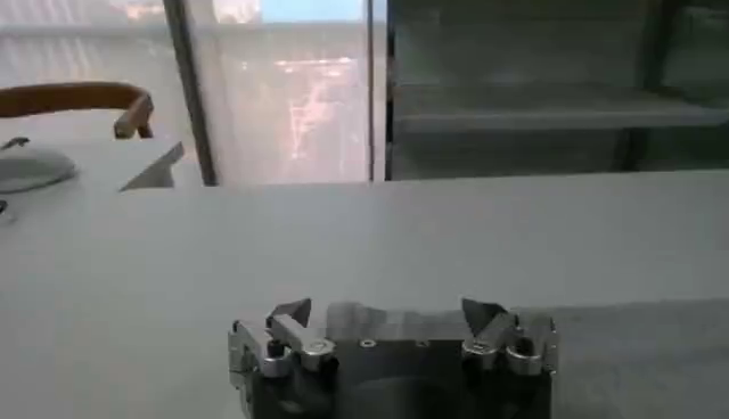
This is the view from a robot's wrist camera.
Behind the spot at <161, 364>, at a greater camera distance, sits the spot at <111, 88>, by 1.07 m.
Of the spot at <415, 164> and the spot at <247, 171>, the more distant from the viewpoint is the spot at <247, 171>.
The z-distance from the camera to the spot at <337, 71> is 1.43 m.
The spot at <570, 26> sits 1.21 m from the camera.
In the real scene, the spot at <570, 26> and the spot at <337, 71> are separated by 0.81 m, point to point.
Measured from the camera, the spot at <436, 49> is 1.22 m away.
